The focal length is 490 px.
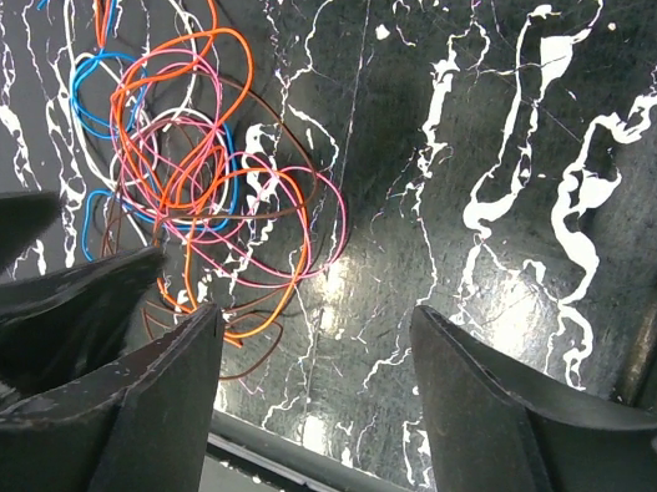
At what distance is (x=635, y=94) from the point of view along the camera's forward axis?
0.672 ft

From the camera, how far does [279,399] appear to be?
32.0cm

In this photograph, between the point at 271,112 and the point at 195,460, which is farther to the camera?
the point at 271,112

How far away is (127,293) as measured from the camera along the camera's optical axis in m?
0.202

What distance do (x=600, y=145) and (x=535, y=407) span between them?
0.180 meters

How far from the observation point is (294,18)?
0.834 ft

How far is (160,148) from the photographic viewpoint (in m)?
0.308

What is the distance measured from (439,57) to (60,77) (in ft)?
0.836

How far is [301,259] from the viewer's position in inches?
11.31

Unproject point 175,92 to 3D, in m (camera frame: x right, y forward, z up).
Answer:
(-0.093, 0.294, 0.093)

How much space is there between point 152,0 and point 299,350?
22.7 cm

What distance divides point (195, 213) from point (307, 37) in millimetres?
127

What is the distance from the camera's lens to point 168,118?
297 millimetres

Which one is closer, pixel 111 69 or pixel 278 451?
pixel 111 69

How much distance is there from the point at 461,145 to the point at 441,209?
33 mm

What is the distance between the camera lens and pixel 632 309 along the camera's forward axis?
225 mm

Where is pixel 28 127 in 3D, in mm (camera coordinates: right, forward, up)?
(-220, 352, 87)

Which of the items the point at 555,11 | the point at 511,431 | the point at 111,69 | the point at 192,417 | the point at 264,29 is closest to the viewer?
the point at 511,431

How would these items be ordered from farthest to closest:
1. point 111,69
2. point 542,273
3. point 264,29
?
point 111,69 → point 264,29 → point 542,273

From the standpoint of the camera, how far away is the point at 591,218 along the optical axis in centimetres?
22.2

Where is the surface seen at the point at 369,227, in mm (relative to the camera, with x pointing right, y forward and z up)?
(22, 266, 10)

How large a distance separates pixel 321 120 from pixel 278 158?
3.4cm
